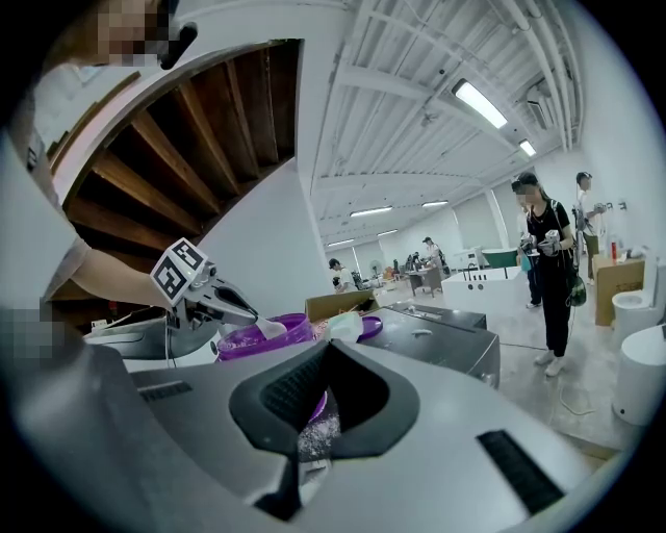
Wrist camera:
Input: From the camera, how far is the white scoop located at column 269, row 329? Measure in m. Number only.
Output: 0.27
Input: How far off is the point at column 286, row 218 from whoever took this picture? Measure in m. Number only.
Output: 1.59
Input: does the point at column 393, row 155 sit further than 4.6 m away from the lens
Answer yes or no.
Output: No
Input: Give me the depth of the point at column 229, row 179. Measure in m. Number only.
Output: 1.13
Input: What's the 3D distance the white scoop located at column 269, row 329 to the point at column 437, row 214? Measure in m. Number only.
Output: 5.65
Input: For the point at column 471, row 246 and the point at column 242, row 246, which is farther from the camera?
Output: point at column 471, row 246
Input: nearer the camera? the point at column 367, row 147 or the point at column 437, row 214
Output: point at column 367, row 147
